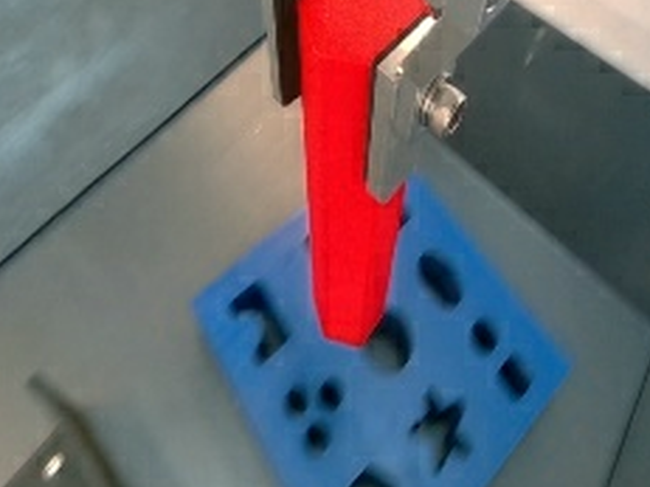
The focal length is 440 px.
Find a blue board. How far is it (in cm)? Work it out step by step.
Position in the image: (381, 451)
Edges: (271, 463), (500, 276)
Size in pixels = √((500 - 271)² + (463 - 276)²) = 296 px
True size ≈ 22.8 cm
Distance from the camera = focal length · true size / size in pixels = 440 · 22.8 / 296 = 33.9 cm
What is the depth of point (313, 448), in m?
0.344
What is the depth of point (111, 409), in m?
0.386
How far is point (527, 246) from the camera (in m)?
0.462
